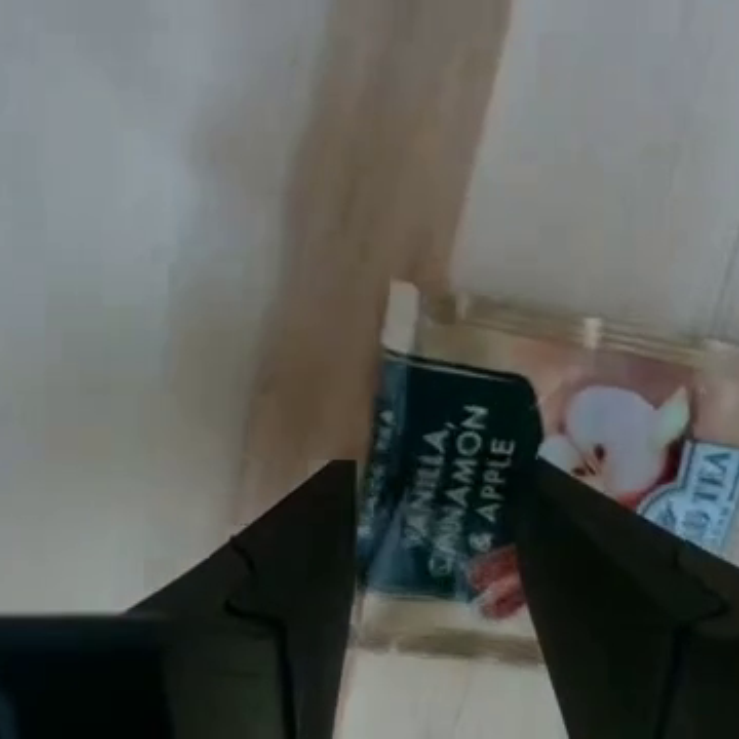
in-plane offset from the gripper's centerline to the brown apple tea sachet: 37 millimetres right; 12 millimetres up
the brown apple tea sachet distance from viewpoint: 109 millimetres
